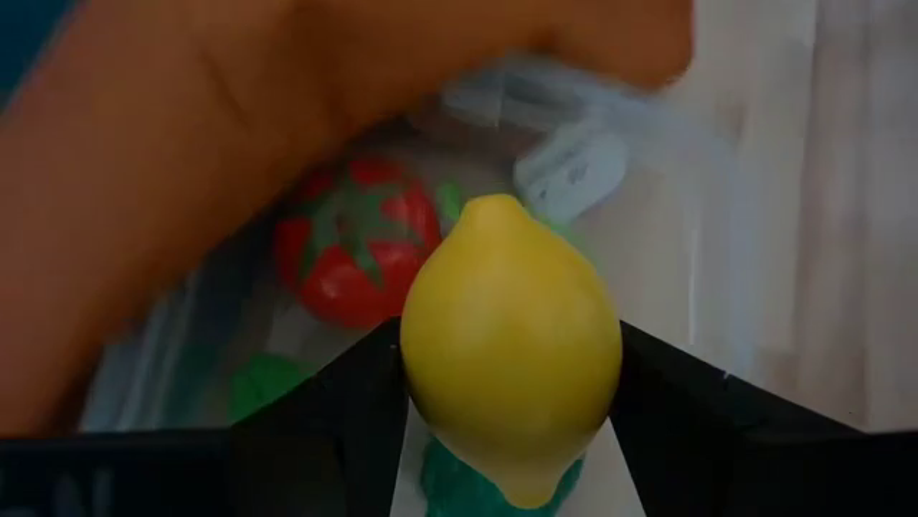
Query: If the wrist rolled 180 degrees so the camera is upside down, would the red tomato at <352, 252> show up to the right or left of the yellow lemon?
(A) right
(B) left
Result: A
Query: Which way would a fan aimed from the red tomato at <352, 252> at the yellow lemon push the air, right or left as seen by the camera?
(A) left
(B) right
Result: B
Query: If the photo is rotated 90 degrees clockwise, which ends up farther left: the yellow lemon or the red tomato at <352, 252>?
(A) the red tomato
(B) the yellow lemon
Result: B
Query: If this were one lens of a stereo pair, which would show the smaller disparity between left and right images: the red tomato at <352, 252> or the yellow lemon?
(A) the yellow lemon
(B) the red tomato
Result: B
